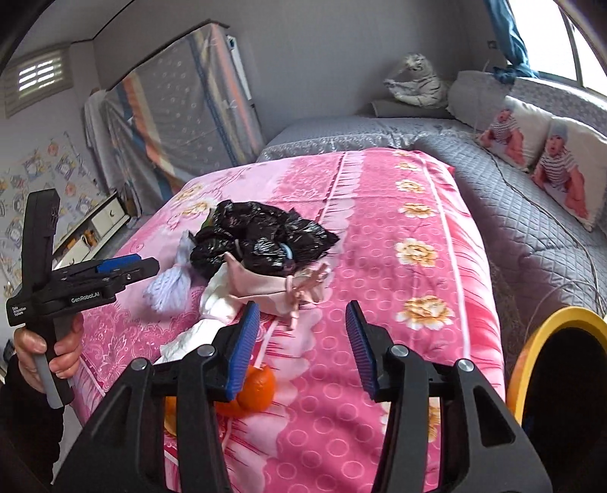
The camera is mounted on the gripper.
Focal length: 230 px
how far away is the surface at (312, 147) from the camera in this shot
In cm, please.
129.1
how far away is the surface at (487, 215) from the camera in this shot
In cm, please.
49.9
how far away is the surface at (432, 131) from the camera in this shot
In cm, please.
115.1
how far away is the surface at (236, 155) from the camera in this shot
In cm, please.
184.3
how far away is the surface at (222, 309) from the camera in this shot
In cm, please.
22.3
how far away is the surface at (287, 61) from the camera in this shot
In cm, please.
168.8
